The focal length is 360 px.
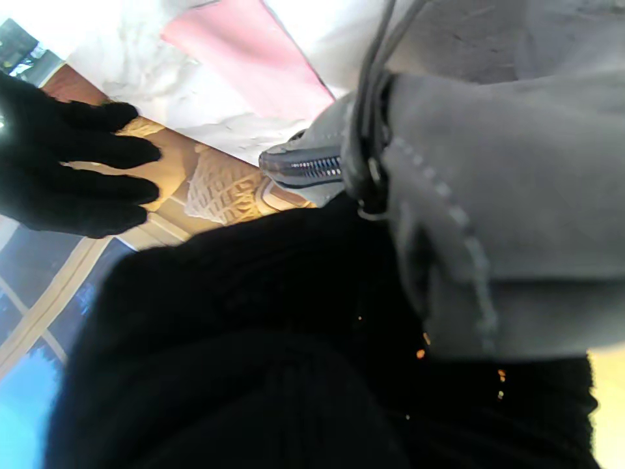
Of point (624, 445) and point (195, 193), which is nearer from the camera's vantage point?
point (624, 445)

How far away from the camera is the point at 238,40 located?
315mm

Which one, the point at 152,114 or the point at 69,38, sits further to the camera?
the point at 152,114

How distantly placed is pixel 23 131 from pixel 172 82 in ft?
1.030

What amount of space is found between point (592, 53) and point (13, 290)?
1010 mm

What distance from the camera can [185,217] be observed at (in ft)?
2.373

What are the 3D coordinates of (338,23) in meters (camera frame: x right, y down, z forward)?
(0.018, -0.138, 0.233)

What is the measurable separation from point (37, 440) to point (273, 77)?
0.691 metres

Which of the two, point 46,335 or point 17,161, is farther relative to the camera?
point 46,335

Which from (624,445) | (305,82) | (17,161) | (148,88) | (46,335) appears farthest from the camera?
(46,335)

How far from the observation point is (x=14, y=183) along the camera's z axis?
20.5cm

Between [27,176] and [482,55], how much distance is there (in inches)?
10.38

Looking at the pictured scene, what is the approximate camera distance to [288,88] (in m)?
0.339

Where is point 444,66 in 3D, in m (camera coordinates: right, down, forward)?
(0.082, -0.105, 0.215)

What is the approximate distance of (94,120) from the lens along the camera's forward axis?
254 mm

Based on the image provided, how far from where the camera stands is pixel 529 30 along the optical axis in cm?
16.6

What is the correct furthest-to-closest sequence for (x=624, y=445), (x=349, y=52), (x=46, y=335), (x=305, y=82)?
(x=46, y=335) > (x=624, y=445) > (x=305, y=82) > (x=349, y=52)

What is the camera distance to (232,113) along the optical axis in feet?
1.561

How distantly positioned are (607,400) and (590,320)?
19.42 inches

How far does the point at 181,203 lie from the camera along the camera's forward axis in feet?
2.449

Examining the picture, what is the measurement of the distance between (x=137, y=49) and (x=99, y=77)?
11.36 inches

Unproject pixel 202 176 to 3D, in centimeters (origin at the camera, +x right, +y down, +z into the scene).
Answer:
(-22.7, -12.0, 76.7)

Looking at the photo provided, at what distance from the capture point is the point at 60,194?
0.223 metres
